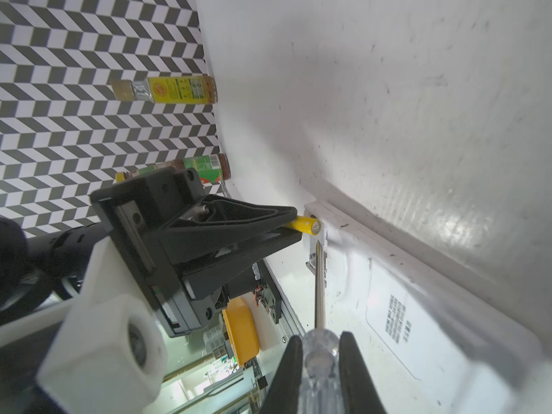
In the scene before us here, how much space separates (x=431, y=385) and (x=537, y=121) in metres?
0.121

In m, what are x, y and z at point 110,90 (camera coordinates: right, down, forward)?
(-0.352, -0.237, 0.583)

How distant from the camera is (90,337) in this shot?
86 mm

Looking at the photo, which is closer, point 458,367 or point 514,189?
point 514,189

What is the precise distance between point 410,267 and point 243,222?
104 mm

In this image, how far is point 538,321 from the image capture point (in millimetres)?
61

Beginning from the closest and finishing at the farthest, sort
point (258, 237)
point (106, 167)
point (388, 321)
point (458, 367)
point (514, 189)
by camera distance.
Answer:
1. point (514, 189)
2. point (458, 367)
3. point (388, 321)
4. point (258, 237)
5. point (106, 167)

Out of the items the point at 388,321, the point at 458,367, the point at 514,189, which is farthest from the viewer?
the point at 388,321

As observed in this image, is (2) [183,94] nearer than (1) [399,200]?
No

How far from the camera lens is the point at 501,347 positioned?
7.2 centimetres

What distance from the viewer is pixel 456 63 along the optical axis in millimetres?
73

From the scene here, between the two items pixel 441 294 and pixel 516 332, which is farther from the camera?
pixel 441 294

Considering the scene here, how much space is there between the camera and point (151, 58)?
1.869ft

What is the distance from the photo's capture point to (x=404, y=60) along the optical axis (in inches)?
3.60

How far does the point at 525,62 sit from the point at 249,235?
0.145 metres

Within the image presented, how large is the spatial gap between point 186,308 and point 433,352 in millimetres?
152

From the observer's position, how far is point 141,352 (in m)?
0.097

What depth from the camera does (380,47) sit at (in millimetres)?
102

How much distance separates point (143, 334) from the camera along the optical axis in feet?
0.333

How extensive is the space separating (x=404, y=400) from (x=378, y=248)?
3.89 inches

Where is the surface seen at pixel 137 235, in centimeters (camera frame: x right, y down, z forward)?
(-8.1, 1.7, 15.3)

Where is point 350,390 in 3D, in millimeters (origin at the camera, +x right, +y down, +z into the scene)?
(20, 47, 58)

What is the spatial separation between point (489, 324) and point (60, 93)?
73.5 cm
